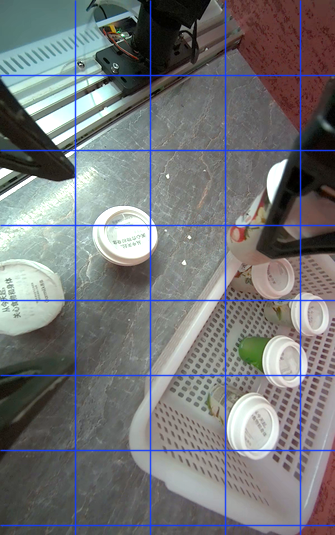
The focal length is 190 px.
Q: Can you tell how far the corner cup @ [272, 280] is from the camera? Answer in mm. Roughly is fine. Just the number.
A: 306
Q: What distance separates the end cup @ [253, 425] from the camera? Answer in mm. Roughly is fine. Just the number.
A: 253
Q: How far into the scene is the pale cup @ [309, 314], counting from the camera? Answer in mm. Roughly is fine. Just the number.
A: 321
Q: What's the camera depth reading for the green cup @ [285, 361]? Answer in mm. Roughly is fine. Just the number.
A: 287
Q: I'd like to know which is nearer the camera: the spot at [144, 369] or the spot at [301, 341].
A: spot at [144, 369]
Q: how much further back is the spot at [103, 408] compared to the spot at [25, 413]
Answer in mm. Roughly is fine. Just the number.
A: 194
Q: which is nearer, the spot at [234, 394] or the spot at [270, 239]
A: spot at [270, 239]
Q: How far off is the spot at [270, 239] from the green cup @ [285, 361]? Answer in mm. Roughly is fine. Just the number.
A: 254
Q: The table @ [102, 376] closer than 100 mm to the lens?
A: no
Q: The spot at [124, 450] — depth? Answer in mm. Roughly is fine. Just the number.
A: 257
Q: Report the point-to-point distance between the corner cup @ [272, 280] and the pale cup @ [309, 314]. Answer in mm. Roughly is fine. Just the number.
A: 92
